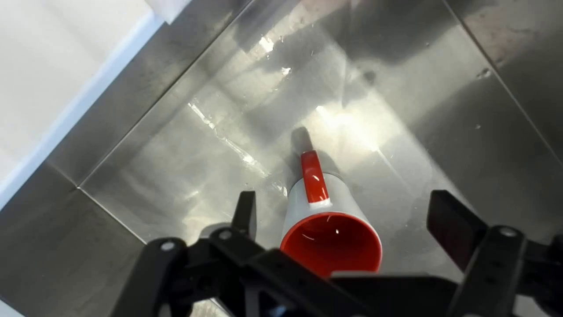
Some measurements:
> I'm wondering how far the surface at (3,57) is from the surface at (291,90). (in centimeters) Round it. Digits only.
22
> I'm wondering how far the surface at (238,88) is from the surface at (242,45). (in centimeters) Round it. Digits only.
4
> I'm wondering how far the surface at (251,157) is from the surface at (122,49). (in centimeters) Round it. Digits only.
20
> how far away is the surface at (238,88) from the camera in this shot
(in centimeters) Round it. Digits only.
33
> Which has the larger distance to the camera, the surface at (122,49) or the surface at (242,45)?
surface at (242,45)
